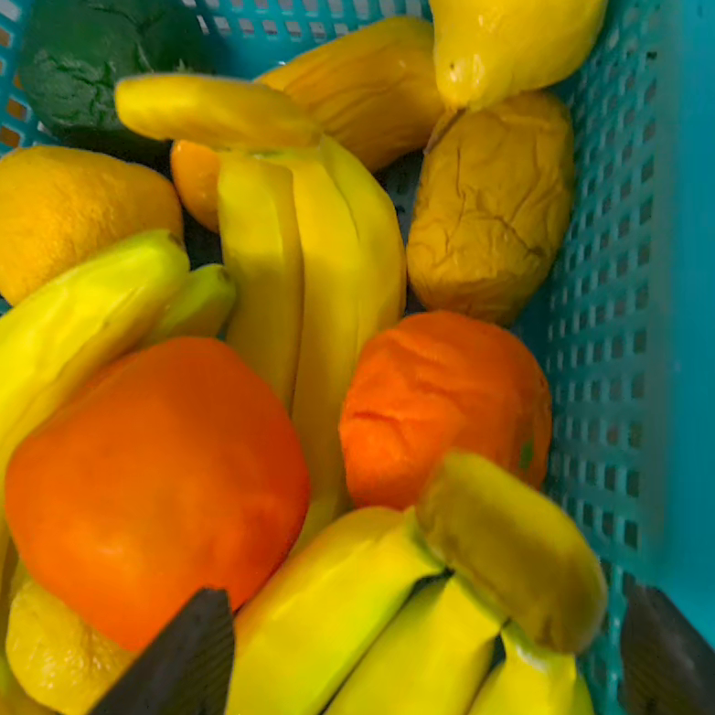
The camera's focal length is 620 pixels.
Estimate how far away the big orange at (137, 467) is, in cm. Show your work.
Actual size ≈ 6.7 cm
Edge pixels: (72, 398), (255, 594)
Apparent size = sqrt((255 - 72)^2 + (594 - 398)^2) = 268 px
Depth = focal length * actual size / apparent size = 620 * 6.7 / 268 = 15.5 cm
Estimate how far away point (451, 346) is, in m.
0.179
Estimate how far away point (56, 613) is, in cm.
18.2
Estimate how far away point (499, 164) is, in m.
0.202
